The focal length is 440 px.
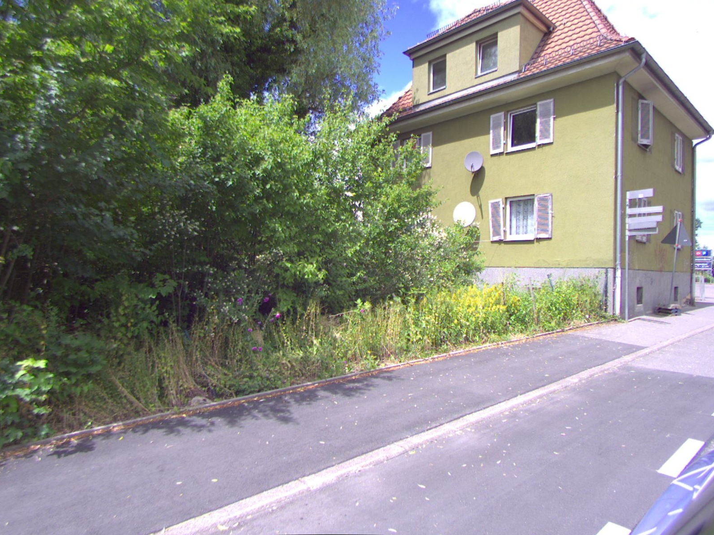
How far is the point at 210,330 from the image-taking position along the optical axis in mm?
5660

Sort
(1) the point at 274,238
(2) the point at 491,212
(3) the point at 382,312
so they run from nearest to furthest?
1. (1) the point at 274,238
2. (3) the point at 382,312
3. (2) the point at 491,212

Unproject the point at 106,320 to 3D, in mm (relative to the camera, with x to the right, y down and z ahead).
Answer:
(-2764, 563, 4736)

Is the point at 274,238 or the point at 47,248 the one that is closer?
the point at 47,248

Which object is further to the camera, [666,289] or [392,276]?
[666,289]

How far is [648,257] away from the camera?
556 inches

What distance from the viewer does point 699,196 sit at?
18.4 m

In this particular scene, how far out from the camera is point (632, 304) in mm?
13179

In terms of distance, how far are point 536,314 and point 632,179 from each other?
6051 millimetres

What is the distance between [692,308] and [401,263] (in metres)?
14.1

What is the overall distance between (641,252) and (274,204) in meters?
12.0

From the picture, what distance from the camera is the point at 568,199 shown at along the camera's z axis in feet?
43.2

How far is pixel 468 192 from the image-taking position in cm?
1555

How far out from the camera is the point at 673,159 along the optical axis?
15983mm

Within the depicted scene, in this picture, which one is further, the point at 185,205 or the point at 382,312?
the point at 382,312

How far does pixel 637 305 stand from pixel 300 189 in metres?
11.5

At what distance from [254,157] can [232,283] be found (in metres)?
1.92

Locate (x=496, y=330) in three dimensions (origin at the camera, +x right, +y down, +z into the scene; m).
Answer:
(2.65, 1.16, 8.70)

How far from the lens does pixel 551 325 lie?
9817 millimetres

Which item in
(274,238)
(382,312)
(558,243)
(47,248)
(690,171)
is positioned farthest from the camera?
(690,171)

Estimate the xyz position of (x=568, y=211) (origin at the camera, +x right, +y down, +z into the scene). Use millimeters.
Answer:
(6078, -1551, 13172)

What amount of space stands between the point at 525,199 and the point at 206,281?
36.1 feet

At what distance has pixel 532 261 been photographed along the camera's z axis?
13.9 m
